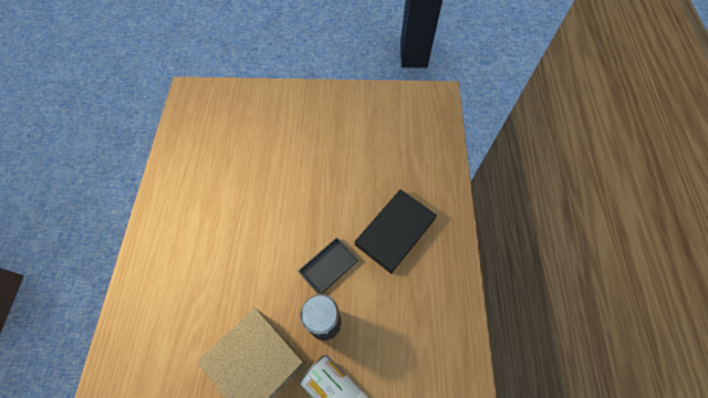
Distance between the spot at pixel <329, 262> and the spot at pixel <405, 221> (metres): 0.185 m
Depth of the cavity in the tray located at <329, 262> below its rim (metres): 0.013 m
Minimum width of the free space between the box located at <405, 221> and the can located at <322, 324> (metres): 0.128 m
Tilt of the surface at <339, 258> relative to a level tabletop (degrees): 0°
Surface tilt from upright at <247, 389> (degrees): 90°
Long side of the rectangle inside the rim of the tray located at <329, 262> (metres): 0.103 m
